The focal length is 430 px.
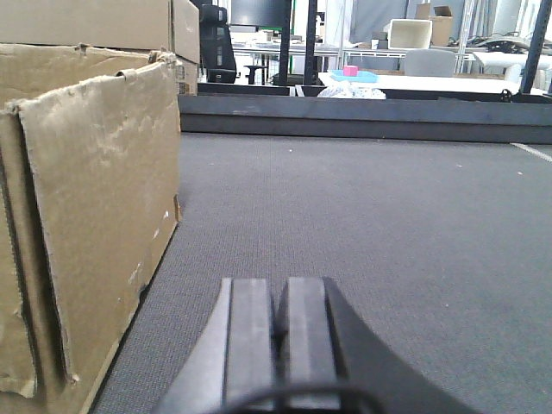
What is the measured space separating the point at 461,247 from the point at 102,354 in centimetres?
39.1

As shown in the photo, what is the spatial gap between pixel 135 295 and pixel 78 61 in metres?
0.238

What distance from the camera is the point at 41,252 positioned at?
0.647 ft

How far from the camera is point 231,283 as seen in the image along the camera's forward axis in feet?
0.354

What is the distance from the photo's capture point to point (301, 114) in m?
0.927

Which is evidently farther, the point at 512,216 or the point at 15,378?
the point at 512,216

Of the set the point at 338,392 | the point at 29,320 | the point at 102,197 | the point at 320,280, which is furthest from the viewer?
the point at 102,197

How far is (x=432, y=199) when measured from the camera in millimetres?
625

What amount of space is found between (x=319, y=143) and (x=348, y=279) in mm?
522

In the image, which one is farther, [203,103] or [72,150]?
[203,103]

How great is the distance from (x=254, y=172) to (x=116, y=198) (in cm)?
43.1

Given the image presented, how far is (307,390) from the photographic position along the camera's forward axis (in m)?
0.077

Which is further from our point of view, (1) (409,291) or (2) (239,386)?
(1) (409,291)

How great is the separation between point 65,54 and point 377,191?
0.444m

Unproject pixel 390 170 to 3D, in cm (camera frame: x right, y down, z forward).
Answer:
(20.0, -3.9, 74.8)

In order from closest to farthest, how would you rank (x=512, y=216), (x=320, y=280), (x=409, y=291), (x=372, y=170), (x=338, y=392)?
(x=338, y=392), (x=320, y=280), (x=409, y=291), (x=512, y=216), (x=372, y=170)

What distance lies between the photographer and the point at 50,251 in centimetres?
19.9

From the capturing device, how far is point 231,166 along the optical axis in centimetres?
73.7

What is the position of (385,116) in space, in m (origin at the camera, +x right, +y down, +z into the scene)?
(0.239, -0.166, 0.938)

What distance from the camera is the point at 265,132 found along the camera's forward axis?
37.07 inches

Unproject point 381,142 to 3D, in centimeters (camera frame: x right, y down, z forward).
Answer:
(22.9, -10.8, 92.6)

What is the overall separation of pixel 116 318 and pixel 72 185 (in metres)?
0.126

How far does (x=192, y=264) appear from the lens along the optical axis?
17.10 inches
